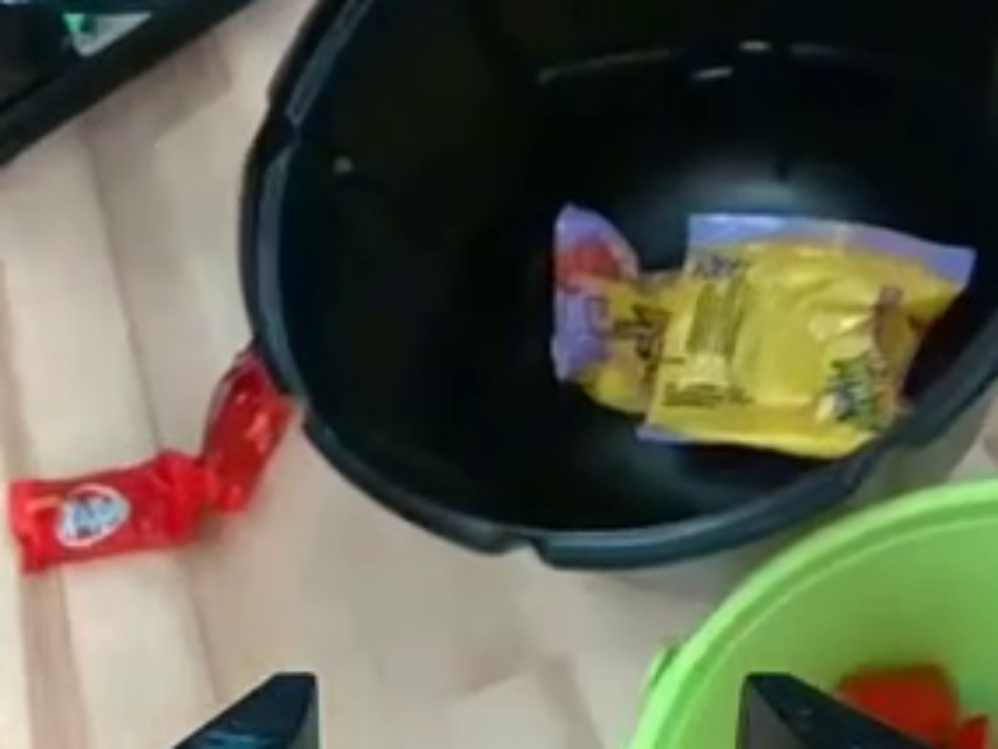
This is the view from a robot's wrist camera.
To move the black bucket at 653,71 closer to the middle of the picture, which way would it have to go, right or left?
left

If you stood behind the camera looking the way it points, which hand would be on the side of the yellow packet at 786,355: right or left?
right

